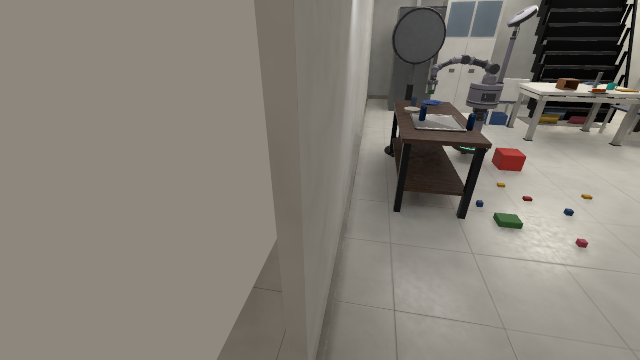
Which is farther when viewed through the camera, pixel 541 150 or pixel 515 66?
pixel 515 66

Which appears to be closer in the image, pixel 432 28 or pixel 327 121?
pixel 327 121

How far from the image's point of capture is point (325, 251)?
1.339 m

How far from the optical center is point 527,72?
6.013 meters

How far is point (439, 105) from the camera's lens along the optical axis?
123.93 inches

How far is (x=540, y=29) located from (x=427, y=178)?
504.1cm

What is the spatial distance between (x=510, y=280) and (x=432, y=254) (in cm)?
49.7

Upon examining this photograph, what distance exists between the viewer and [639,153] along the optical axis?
3.734 meters

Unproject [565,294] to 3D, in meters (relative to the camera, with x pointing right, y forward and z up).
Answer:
(1.555, 1.720, -0.725)

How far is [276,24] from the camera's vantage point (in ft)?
1.764

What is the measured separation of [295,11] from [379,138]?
12.746ft

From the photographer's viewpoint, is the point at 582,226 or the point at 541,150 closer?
the point at 582,226

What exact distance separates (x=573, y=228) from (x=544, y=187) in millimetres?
743

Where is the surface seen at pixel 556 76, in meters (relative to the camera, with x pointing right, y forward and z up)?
(4.451, 5.111, 1.948)

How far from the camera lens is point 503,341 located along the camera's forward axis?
145.8 cm

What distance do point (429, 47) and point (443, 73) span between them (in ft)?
8.934

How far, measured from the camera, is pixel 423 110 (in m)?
2.485

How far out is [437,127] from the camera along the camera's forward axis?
2373mm

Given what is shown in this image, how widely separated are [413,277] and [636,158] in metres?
4.062

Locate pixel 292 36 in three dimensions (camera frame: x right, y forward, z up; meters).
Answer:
(-0.055, 0.542, 0.287)

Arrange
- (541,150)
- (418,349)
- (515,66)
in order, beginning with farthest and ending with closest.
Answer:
(515,66)
(541,150)
(418,349)

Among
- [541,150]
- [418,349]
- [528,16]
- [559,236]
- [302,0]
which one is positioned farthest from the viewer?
[541,150]

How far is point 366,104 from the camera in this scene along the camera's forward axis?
5.929 metres
